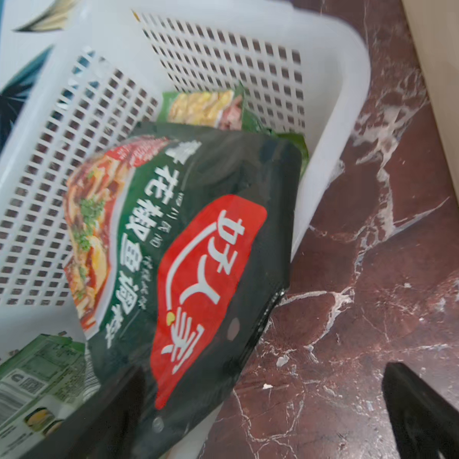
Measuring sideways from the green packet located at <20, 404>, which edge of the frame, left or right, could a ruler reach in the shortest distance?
left
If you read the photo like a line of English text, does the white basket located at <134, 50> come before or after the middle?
before
